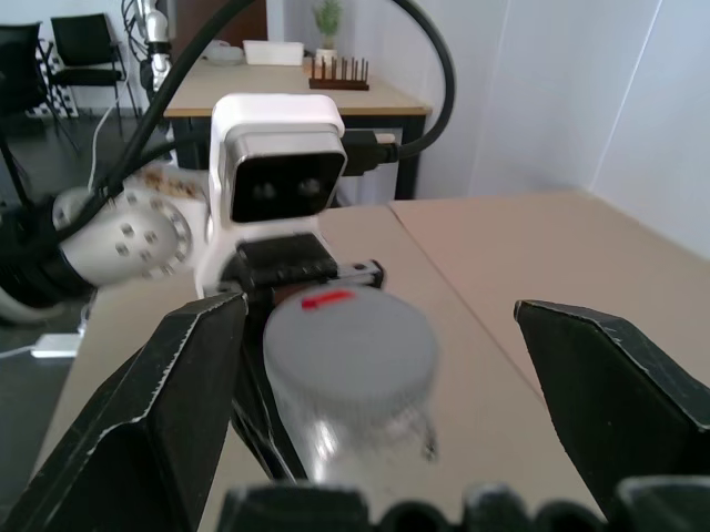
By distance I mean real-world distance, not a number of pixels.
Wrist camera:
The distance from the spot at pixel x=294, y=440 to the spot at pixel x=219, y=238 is 3.7 inches.
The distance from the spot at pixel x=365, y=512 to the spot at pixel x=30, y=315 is 11.4 inches.
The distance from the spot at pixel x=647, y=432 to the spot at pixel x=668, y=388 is 0.3 inches.
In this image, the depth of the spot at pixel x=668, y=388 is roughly 2.4 inches.
